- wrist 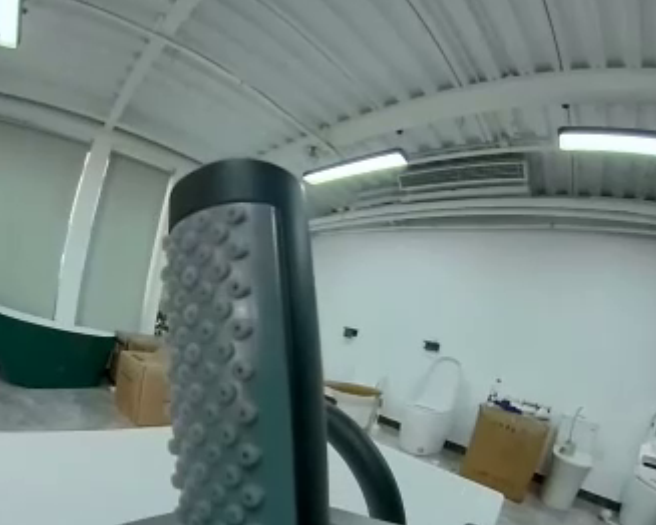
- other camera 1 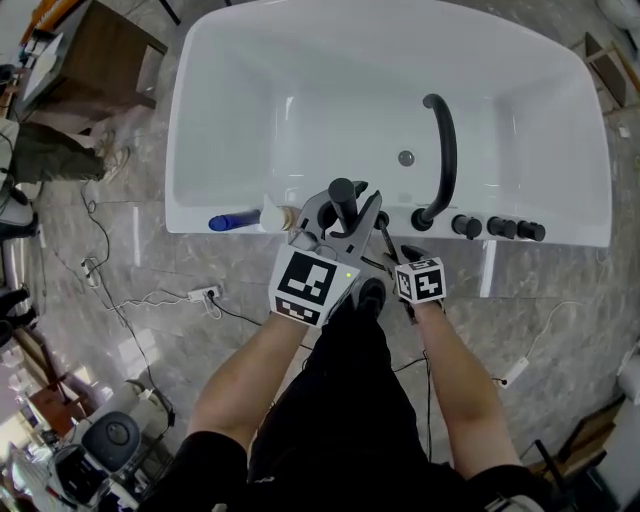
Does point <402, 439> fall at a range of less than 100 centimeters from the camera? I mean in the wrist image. No
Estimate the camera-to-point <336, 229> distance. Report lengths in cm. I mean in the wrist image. 473 centimeters
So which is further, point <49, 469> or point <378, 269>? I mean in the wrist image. Point <378, 269>
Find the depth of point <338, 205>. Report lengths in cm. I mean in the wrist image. 466 centimeters
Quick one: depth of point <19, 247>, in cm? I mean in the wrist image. 208 centimeters
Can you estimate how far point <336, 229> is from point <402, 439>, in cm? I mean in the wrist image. 309 centimeters
